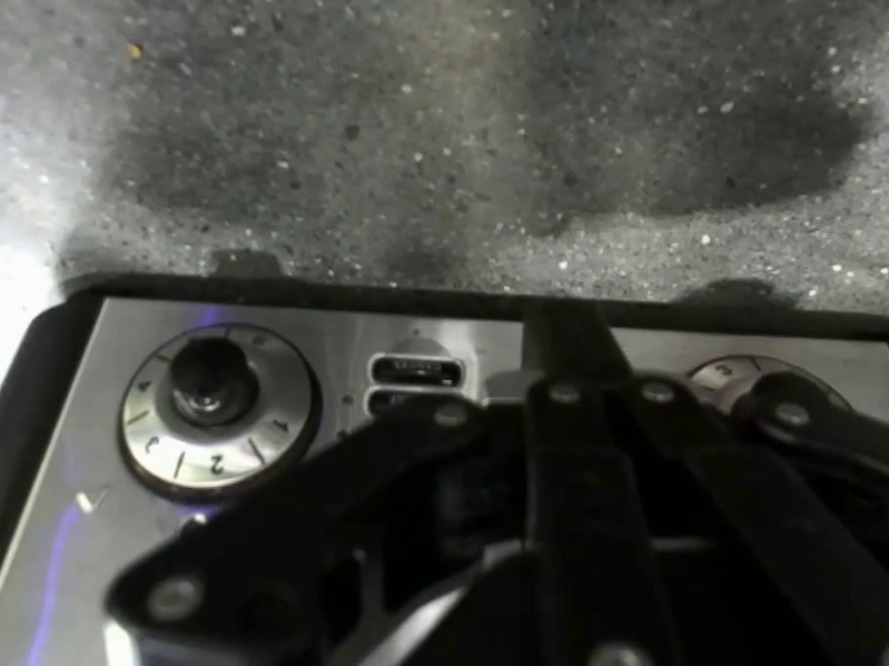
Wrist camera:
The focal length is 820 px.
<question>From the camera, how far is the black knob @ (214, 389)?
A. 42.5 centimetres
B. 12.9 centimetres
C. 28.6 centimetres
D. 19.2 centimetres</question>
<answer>D</answer>
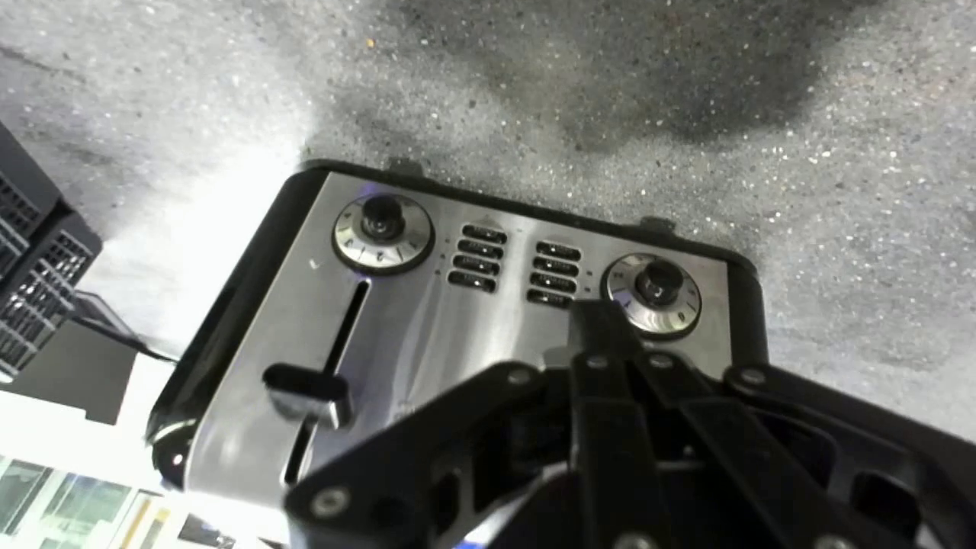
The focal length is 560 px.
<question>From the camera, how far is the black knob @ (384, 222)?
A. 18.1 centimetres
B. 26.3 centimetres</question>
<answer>B</answer>
